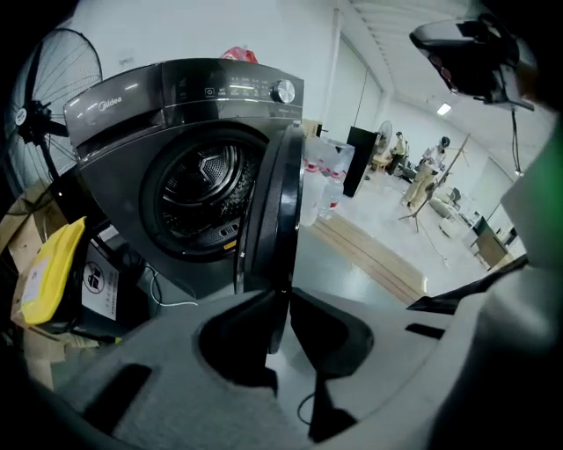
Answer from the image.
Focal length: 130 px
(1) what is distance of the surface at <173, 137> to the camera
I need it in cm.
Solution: Depth: 19.3 centimetres.
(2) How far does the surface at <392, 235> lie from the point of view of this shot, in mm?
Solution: Maybe 1465 millimetres.
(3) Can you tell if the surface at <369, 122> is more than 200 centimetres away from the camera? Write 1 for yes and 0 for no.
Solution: 1
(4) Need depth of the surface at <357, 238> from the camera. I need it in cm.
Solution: Around 120.4 centimetres.
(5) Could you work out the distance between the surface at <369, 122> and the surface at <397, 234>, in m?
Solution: Around 3.579 metres.
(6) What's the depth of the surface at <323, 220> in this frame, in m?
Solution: 1.325 metres from the camera.
